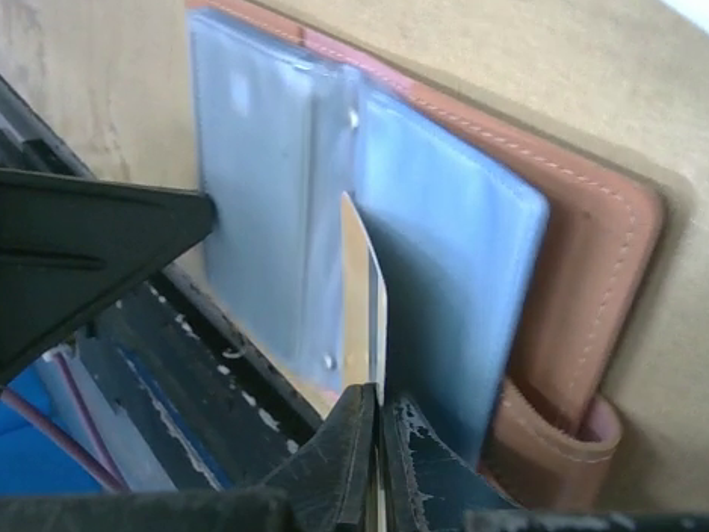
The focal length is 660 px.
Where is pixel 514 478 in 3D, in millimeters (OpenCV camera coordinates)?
(33, 44, 134)

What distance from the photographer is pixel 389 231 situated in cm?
15.1

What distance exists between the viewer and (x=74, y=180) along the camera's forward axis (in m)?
0.193

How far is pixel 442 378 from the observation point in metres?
0.144

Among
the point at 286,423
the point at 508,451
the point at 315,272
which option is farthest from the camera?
the point at 286,423

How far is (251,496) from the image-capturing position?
0.034 meters

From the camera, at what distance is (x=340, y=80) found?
0.154 metres

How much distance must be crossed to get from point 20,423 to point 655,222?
0.585 meters

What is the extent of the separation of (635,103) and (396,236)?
0.061m

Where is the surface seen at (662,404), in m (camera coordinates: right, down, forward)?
(0.054, 0.024, 0.111)

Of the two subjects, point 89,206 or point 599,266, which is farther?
point 89,206

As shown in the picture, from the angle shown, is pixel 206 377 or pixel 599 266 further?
pixel 206 377

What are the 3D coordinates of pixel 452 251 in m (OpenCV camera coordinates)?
(0.020, -0.003, 0.134)

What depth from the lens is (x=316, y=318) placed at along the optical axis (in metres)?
0.190

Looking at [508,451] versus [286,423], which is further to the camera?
[286,423]

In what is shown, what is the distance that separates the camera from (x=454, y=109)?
0.433 ft

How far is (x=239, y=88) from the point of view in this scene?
0.610 feet

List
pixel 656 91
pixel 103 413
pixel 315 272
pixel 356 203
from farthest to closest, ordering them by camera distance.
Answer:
pixel 103 413, pixel 315 272, pixel 356 203, pixel 656 91

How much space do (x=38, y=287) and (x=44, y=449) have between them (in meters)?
0.410

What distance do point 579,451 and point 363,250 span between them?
6.5 centimetres

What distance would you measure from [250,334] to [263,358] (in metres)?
0.021

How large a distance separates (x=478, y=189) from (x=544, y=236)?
15 mm

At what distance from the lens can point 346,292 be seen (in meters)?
0.171
